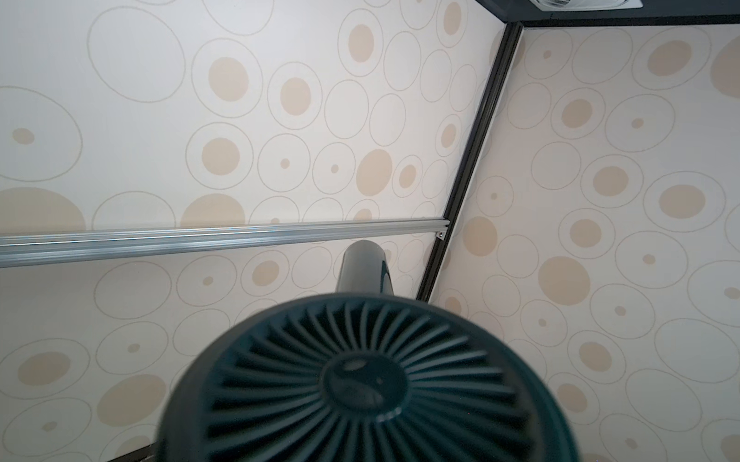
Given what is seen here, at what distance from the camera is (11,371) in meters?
0.43

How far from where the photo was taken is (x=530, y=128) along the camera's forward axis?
787mm

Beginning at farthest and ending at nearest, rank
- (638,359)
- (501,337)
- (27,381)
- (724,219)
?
(501,337) > (638,359) > (724,219) > (27,381)

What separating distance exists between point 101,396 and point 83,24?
549 mm

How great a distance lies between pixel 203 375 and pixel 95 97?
475mm

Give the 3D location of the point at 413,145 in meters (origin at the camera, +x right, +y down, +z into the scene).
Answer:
(0.104, -0.197, 0.759)

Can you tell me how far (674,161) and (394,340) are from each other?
0.78 metres

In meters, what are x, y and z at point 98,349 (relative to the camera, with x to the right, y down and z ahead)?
(-0.447, 0.181, 0.498)

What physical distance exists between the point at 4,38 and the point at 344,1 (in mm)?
439

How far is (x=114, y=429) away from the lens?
57.0 cm

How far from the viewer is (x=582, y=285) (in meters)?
0.72

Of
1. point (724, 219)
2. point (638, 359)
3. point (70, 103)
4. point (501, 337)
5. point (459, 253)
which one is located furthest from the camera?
point (459, 253)

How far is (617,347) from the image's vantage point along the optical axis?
684 mm

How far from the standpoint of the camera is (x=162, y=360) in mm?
578

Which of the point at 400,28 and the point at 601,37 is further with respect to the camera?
the point at 601,37

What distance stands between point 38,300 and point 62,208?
136mm

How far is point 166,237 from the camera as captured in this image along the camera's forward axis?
18.34 inches

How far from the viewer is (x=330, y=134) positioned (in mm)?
603

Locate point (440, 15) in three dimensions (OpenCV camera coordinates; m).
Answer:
(0.148, -0.430, 0.651)

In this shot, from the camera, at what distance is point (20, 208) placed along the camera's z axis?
1.212 feet

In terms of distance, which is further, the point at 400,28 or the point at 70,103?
the point at 400,28

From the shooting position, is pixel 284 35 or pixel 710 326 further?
pixel 710 326

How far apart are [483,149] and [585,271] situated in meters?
0.38
